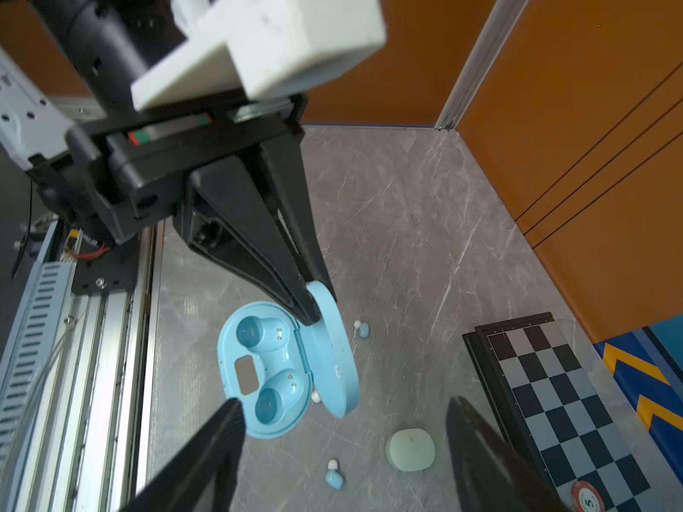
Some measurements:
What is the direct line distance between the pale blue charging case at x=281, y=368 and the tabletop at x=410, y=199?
About 0.529 m apart.
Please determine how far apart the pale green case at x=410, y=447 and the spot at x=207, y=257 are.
Just about 0.336 m.
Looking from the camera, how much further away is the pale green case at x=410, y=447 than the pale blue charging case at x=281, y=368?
I'd say 0.213 m.
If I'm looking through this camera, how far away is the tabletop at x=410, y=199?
Depth: 0.612 m.
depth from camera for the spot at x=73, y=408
Somewhere near 0.332 m.
